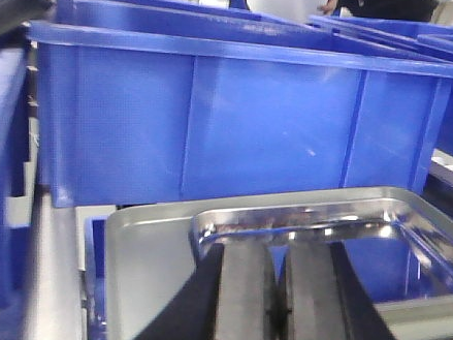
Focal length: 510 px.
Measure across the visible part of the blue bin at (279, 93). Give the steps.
True size ≈ 46.2 cm
Opposite edges: (39, 103), (450, 86)
Size in pixels = √((450 − 39)² + (103 − 86)²) = 411 px
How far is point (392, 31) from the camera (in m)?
1.06
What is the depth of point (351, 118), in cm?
59.0
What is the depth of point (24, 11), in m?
0.48
